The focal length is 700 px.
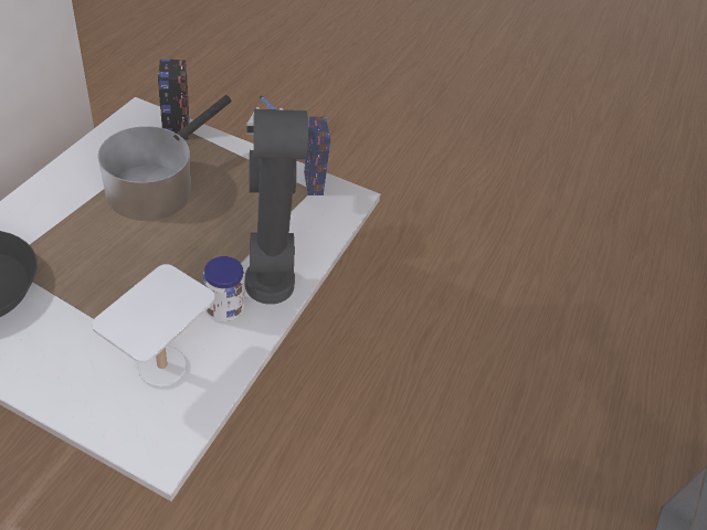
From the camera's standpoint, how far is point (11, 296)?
135.3cm

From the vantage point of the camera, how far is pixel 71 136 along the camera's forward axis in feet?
6.419

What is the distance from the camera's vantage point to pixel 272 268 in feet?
4.498

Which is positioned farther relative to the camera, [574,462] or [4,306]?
[574,462]

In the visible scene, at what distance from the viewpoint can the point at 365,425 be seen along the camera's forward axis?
6.542 feet

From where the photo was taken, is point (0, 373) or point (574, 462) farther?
point (574, 462)

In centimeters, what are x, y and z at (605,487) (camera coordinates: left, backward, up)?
(-69.3, -196.7, -61.3)

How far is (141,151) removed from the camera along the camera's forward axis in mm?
1637

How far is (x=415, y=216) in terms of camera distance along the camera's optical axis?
8.602 ft

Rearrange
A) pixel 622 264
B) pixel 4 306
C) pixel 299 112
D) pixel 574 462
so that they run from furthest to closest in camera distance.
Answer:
pixel 622 264
pixel 574 462
pixel 4 306
pixel 299 112

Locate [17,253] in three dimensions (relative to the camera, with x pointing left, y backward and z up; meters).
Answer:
(0.700, -1.413, 0.024)

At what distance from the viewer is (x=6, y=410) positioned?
1.872 meters

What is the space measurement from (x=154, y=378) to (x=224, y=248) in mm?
362

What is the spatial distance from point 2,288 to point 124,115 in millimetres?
630

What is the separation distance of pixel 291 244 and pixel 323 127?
1.175 ft

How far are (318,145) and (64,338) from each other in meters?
0.680

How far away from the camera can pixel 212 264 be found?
1.333 metres
